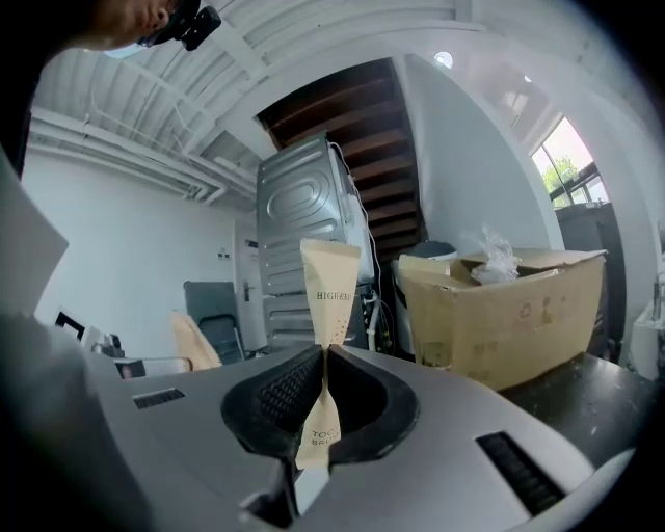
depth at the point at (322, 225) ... 0.650 meters
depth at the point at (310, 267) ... 0.110 meters
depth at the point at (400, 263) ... 0.705 meters
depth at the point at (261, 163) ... 0.827 meters
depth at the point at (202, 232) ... 1.652 meters
